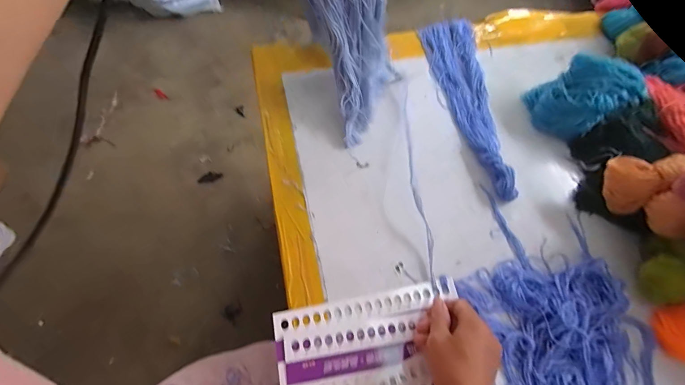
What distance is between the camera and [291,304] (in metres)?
0.405

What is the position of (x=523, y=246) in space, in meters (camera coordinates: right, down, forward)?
(0.272, 0.081, 0.473)

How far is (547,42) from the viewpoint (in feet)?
2.260

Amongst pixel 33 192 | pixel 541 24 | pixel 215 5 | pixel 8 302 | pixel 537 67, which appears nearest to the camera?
pixel 537 67

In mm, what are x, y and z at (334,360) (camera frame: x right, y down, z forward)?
(-9, 202, 379)

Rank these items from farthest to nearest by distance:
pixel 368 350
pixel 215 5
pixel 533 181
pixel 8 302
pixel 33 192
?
1. pixel 215 5
2. pixel 33 192
3. pixel 8 302
4. pixel 533 181
5. pixel 368 350

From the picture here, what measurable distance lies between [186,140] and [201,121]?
0.108 m

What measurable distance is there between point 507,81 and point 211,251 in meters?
1.006

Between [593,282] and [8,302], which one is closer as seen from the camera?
[593,282]

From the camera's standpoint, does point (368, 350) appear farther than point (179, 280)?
No

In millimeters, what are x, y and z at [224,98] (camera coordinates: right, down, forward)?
(-525, -419, 1409)

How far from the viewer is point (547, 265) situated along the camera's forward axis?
17.69 inches

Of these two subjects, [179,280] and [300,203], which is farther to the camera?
[179,280]

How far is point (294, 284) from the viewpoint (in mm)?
419

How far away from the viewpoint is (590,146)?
0.528 metres

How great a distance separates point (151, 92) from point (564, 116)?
149.6cm

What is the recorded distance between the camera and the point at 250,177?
1283mm

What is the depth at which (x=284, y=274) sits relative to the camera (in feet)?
1.396

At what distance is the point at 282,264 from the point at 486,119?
1.407 feet

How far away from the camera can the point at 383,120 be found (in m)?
0.554

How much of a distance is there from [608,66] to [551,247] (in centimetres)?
30.9

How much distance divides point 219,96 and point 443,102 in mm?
1141

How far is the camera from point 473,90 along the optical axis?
599 millimetres
